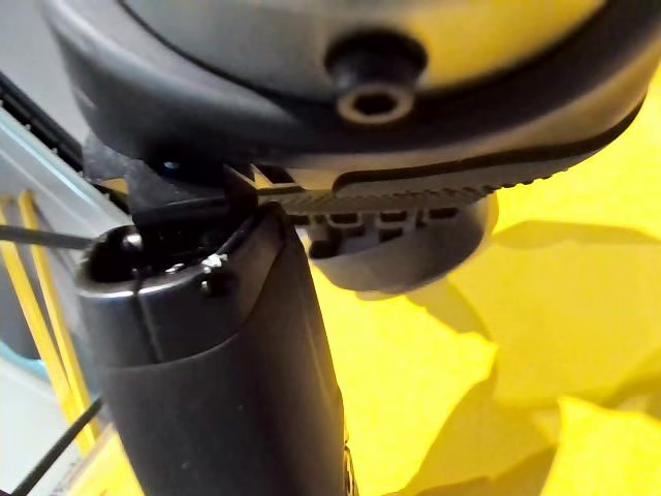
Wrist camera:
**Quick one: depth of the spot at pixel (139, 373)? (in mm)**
51 millimetres

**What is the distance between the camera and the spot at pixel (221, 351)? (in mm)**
52 millimetres

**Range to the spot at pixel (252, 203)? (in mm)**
67 millimetres

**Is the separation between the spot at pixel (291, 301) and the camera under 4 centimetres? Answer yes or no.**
No

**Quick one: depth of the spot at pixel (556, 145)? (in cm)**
6.1 centimetres

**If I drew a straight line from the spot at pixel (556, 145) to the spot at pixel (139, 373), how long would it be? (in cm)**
8.6 centimetres

